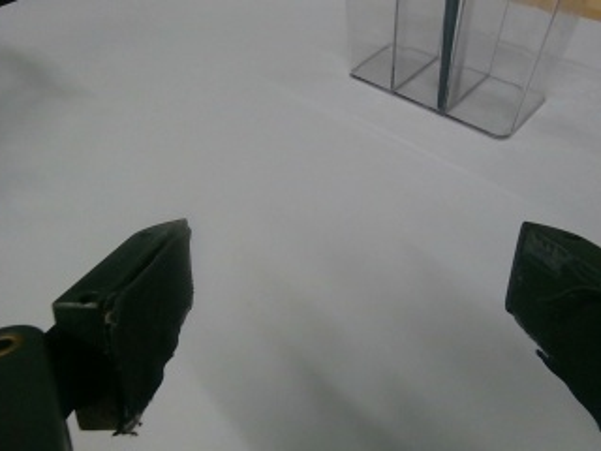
### At what distance from the camera does the holder at (464, 57) appear?
22.7 cm from the camera.

### How far does the camera sit from the point at (400, 186)?
Roughly 23.0 cm.

### Which one's nearer, the point at (470, 141) or the point at (508, 220)?
I'd say the point at (508, 220).

### How far is the point at (215, 138) from where the picture was taken?
Depth: 27.7 cm.

### Is the point at (252, 365) nearer to the camera than the point at (248, 166), or the other way round?
The point at (252, 365) is nearer.

